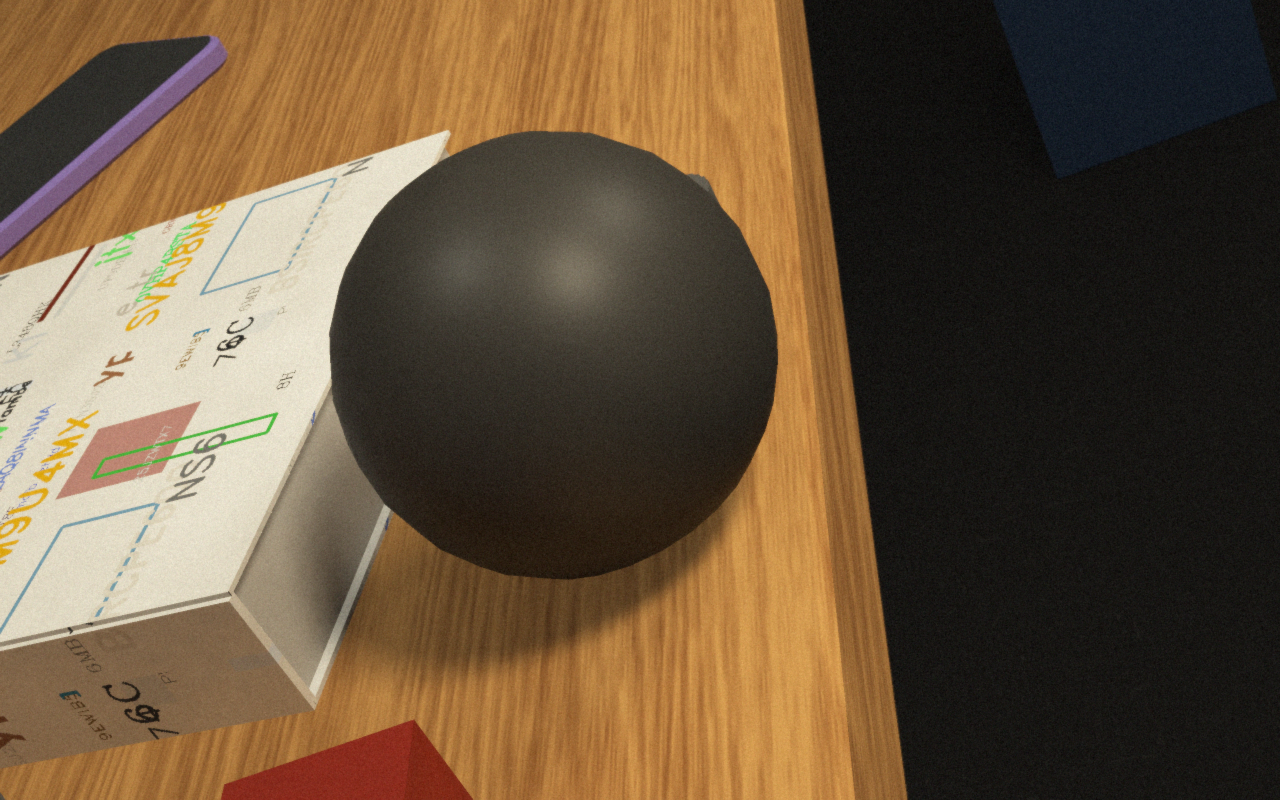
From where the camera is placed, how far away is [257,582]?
28.5 cm

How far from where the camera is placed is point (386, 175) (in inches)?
14.57

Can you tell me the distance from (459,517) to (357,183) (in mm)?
140

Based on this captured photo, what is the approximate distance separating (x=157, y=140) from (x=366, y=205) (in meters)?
0.193

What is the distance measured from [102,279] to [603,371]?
0.190m

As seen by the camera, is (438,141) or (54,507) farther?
(438,141)

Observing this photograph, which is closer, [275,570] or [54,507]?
[275,570]

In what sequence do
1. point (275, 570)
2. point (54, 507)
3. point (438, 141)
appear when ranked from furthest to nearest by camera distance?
1. point (438, 141)
2. point (54, 507)
3. point (275, 570)

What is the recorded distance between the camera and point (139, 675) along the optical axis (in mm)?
290

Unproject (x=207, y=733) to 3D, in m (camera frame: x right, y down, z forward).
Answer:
(-0.070, 0.054, 0.295)

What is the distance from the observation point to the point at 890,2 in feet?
8.143

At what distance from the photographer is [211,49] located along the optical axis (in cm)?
55.3

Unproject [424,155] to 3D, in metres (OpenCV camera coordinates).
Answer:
(-0.044, -0.050, 0.370)

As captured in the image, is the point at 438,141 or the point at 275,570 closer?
the point at 275,570

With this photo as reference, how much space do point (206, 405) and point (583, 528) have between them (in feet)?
0.341

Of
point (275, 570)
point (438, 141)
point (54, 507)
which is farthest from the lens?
point (438, 141)

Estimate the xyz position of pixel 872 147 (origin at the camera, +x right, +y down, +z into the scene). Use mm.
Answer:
(281, -305, 2199)

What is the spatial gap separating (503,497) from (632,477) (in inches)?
0.70

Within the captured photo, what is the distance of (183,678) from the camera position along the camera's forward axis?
28.8 cm

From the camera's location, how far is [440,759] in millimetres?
233

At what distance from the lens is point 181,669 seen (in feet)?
0.941

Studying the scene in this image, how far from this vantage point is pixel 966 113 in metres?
2.165

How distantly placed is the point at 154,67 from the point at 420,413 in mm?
351
